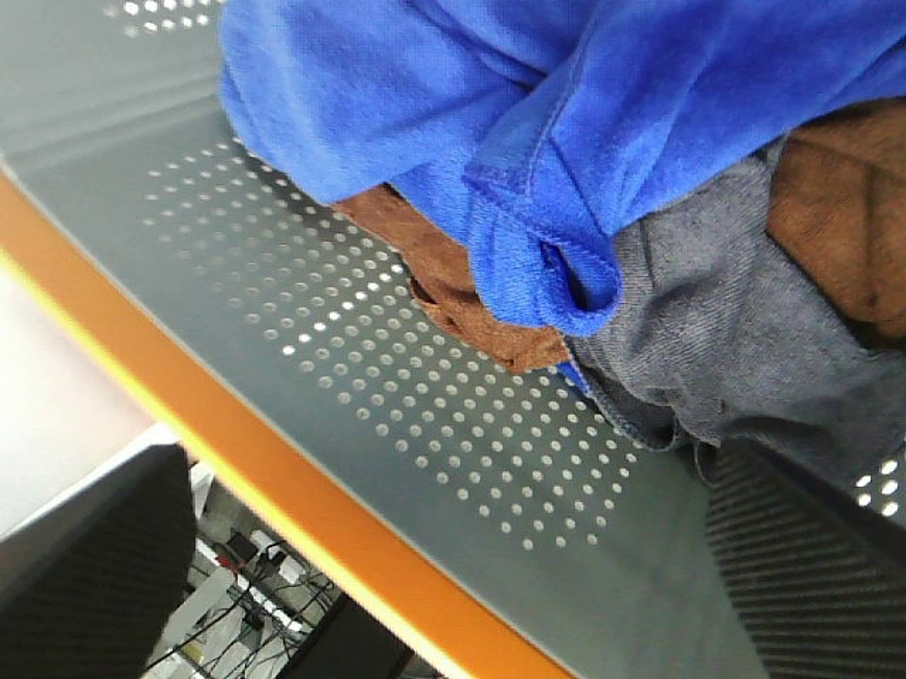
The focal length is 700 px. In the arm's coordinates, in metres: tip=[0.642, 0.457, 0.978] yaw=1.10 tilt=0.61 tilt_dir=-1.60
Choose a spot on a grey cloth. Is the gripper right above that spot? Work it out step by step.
Grey cloth: at (707, 341)
Spot straight below the gripper: (713, 161)
Offset right in the picture ≈ 0.017 m
Offset up in the picture ≈ -0.066 m
Picture right, in the arm's axes = (cos(yaw), sin(yaw)) = (cos(1.10), sin(1.10)) = (0.454, 0.891)
Picture up, in the arm's axes = (-sin(yaw), cos(yaw)) = (-0.891, 0.454)
Move = offset right × picture right + offset up × picture up = 0.017 × (0.454, 0.891) + (-0.066) × (-0.891, 0.454) = (0.067, -0.015) m
Target = tip + move = (0.642, 0.457) + (0.067, -0.015) = (0.709, 0.442) m
Distance to move = √(0.067² + (-0.015)²) = 0.069 m
Lined up (within 0.02 m)? 0.069 ≥ 0.02, so no
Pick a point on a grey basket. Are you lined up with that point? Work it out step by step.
Grey basket: at (423, 423)
Spot straight below the gripper: (713, 161)
Offset right in the picture ≈ -0.076 m
Offset up in the picture ≈ -0.111 m
Picture right, in the arm's axes = (cos(yaw), sin(yaw)) = (cos(1.10), sin(1.10)) = (0.454, 0.891)
Picture up, in the arm's axes = (-sin(yaw), cos(yaw)) = (-0.891, 0.454)
Move = offset right × picture right + offset up × picture up = -0.076 × (0.454, 0.891) + (-0.111) × (-0.891, 0.454) = (0.064, -0.118) m
Target = tip + move = (0.642, 0.457) + (0.064, -0.118) = (0.706, 0.339) m
Distance to move = √(0.064² + (-0.118)²) = 0.134 m
Lined up (within 0.02 m)? 0.134 ≥ 0.02, so no
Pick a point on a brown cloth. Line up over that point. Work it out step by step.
Brown cloth: at (453, 283)
Spot straight below the gripper: (713, 161)
Offset right in the picture ≈ -0.101 m
Offset up in the picture ≈ -0.085 m
Picture right, in the arm's axes = (cos(yaw), sin(yaw)) = (cos(1.10), sin(1.10)) = (0.454, 0.891)
Picture up, in the arm's axes = (-sin(yaw), cos(yaw)) = (-0.891, 0.454)
Move = offset right × picture right + offset up × picture up = -0.101 × (0.454, 0.891) + (-0.085) × (-0.891, 0.454) = (0.030, -0.129) m
Target = tip + move = (0.642, 0.457) + (0.030, -0.129) = (0.672, 0.328) m
Distance to move = √(0.030² + (-0.129)²) = 0.132 m
Already lined up (within 0.02 m)? 0.132 ≥ 0.02, so no
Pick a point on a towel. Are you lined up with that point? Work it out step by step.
Towel: at (566, 98)
Spot straight below the gripper: (713, 161)
Offset right in the picture ≈ -0.041 m
Offset up in the picture ≈ 0.025 m
Picture right, in the arm's axes = (cos(yaw), sin(yaw)) = (cos(1.10), sin(1.10)) = (0.454, 0.891)
Picture up, in the arm's axes = (-sin(yaw), cos(yaw)) = (-0.891, 0.454)
Move = offset right × picture right + offset up × picture up = -0.041 × (0.454, 0.891) + 0.025 × (-0.891, 0.454) = (-0.041, -0.025) m
Target = tip + move = (0.642, 0.457) + (-0.041, -0.025) = (0.601, 0.432) m
Distance to move = √((-0.041)² + (-0.025)²) = 0.048 m
Lined up (within 0.02 m)? 0.048 ≥ 0.02, so no
